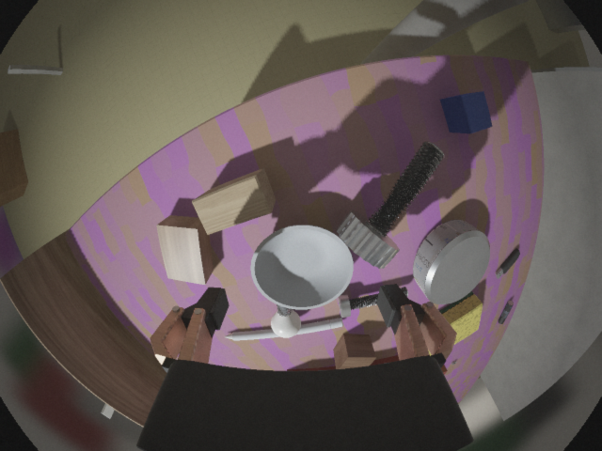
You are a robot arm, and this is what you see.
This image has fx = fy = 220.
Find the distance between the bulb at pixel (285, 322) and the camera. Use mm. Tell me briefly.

187 millimetres or so.

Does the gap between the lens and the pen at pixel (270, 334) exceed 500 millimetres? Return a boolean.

False

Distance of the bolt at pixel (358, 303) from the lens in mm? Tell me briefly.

192 millimetres.

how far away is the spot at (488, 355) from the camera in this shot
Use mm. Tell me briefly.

Its depth is about 322 millimetres.

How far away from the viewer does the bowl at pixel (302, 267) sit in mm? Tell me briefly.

It's 188 millimetres away.

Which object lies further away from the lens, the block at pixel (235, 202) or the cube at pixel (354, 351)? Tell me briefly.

The cube lies farther out.

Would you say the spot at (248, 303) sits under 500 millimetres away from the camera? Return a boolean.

True

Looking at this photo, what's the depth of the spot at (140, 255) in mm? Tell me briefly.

187 millimetres or so.

